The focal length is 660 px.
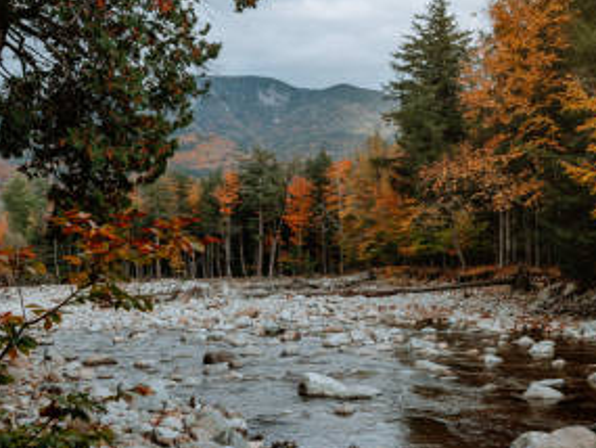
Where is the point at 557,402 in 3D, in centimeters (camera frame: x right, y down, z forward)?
(356, 247, 864)

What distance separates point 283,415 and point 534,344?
702 cm

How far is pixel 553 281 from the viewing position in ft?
75.1

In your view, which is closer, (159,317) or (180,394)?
(180,394)

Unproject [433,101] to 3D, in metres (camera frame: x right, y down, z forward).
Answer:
(6.84, -6.14, 31.98)

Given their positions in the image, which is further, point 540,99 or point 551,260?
point 551,260

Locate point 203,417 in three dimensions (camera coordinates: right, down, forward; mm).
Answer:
(-1019, 2232, 8143)

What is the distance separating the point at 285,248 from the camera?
64694 mm

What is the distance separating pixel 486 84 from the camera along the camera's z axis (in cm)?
2037

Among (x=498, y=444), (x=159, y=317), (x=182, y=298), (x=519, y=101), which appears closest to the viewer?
(x=498, y=444)

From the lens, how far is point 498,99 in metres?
20.4

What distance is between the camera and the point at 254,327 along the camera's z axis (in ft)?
65.0

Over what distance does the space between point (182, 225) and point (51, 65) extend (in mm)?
6681

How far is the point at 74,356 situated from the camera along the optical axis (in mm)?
14906

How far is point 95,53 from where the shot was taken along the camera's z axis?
8.42 m

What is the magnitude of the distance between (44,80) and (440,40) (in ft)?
88.2

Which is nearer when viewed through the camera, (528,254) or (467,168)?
(467,168)

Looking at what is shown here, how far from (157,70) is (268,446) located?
15.4 feet

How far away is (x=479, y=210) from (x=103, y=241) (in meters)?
27.4

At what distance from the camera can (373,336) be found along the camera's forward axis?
1672 centimetres

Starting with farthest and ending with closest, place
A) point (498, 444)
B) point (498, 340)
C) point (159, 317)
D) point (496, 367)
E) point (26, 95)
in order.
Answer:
point (159, 317) → point (498, 340) → point (496, 367) → point (26, 95) → point (498, 444)

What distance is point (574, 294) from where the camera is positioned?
768 inches

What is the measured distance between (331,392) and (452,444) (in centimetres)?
305
